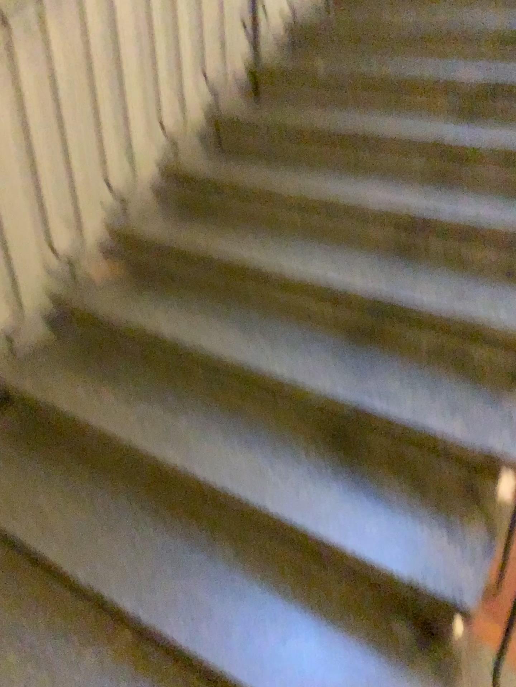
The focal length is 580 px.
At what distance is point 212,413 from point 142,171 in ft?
4.41

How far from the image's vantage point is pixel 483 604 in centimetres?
120

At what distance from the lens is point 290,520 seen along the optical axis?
136cm

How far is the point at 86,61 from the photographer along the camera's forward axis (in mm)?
2172

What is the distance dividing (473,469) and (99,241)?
176 centimetres

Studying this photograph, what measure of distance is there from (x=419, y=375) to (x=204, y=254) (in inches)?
34.6

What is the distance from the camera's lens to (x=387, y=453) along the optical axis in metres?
1.51

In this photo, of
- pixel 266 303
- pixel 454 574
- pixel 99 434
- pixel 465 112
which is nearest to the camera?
pixel 454 574

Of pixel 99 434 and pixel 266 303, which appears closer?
pixel 99 434

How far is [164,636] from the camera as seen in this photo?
129 cm

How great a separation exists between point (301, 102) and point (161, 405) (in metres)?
1.53

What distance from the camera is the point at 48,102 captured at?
2100mm

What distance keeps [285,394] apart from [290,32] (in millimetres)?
2036

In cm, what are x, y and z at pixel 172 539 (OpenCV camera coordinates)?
(-22, 52, 148)

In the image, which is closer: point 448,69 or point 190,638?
point 190,638

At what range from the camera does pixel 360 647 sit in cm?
124

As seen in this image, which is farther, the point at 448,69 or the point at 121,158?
the point at 121,158

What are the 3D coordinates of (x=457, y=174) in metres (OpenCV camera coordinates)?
(0.66, -0.53, 1.90)

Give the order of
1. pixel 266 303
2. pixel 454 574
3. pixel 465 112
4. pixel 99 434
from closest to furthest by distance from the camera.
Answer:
pixel 454 574
pixel 99 434
pixel 266 303
pixel 465 112

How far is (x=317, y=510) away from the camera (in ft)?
4.45

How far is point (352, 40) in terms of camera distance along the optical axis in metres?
2.64

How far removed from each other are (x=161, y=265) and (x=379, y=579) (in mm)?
1350

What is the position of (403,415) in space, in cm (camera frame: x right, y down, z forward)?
(36, 20, 142)
